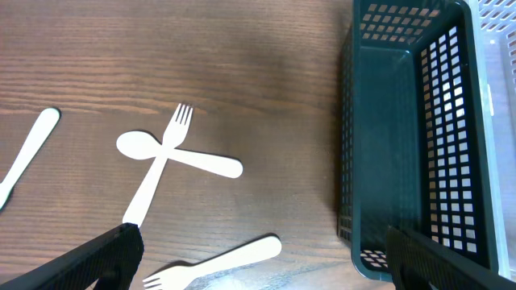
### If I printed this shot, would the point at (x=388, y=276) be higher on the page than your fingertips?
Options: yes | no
no

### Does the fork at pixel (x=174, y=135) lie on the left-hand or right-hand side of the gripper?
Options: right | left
left

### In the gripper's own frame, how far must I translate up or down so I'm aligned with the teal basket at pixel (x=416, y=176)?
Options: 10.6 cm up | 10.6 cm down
10.6 cm down

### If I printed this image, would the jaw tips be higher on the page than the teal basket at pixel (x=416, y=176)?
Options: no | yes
no

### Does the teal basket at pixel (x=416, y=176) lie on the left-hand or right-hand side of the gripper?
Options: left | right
right

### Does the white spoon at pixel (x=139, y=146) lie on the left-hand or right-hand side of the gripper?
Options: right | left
left

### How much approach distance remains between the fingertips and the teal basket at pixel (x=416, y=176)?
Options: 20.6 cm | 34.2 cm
20.6 cm

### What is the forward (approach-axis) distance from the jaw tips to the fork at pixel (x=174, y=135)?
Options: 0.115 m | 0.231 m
0.231 m

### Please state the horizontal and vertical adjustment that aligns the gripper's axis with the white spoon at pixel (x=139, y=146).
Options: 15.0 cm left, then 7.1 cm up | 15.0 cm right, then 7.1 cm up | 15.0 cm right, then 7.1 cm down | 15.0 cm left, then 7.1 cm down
15.0 cm left, then 7.1 cm down

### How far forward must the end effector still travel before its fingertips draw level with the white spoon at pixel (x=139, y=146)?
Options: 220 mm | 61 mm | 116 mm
220 mm

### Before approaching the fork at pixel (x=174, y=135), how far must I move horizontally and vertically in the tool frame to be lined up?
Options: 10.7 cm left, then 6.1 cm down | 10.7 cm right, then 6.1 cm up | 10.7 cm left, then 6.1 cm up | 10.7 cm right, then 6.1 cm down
10.7 cm left, then 6.1 cm down

